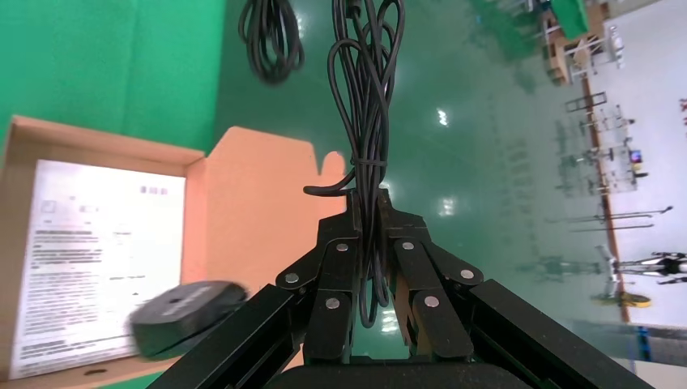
| depth reading for pixel [383, 207] | 0.141 m |
| pixel [29, 96]–pixel [219, 129] distance | 0.204 m |
| 3D dist pixel [28, 158] to pixel [383, 207] | 0.381 m |
| distance camera to pixel [254, 369] | 0.082 m |
| distance to pixel [219, 129] minus distance to pixel [28, 158] | 0.162 m |
| depth at pixel [44, 70] | 0.365 m |
